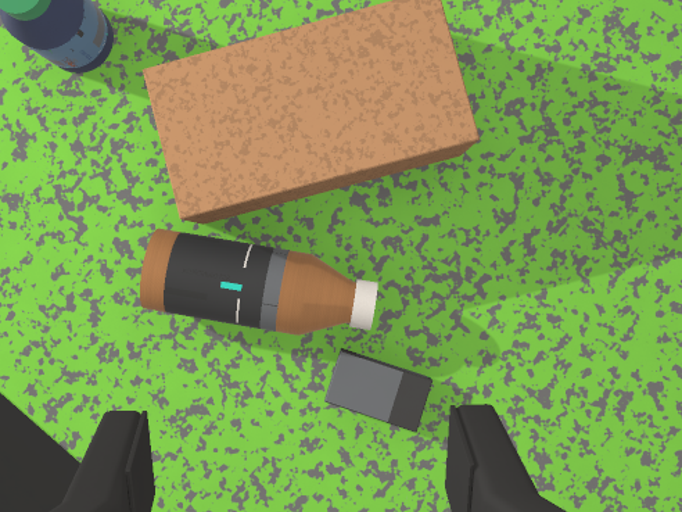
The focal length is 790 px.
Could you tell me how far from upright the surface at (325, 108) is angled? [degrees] 90 deg.
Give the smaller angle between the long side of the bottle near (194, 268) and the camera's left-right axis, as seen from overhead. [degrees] 9 deg.
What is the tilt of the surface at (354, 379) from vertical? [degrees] 90 deg.
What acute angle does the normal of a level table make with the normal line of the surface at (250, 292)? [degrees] 6 deg.
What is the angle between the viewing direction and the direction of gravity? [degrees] 0 deg.
